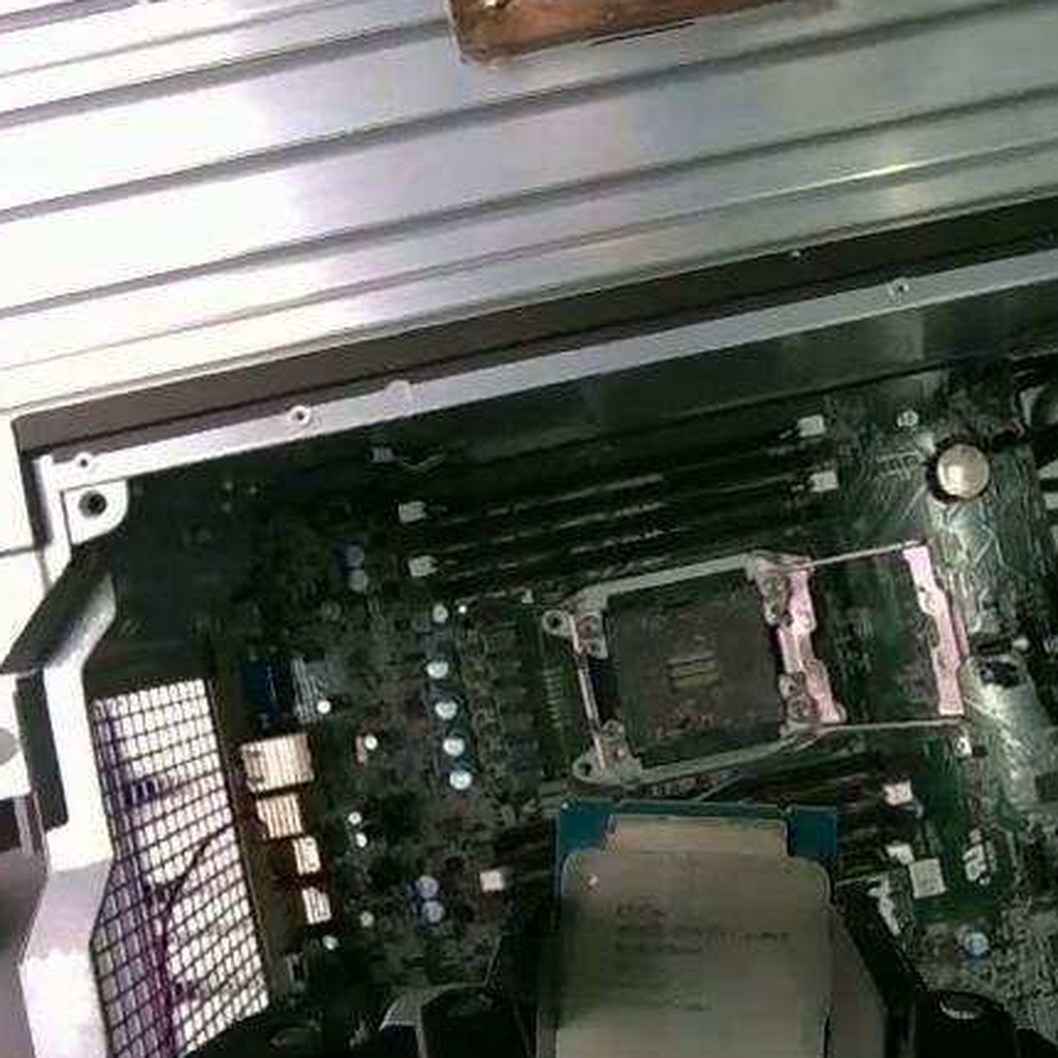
Question: How wide is the cpu socket at x=702, y=672 where the fingers would close on it, in m?
Answer: 0.087

Question: what depth is the motherboard at x=791, y=601 at
Report lengths in m.
Answer: 0.359

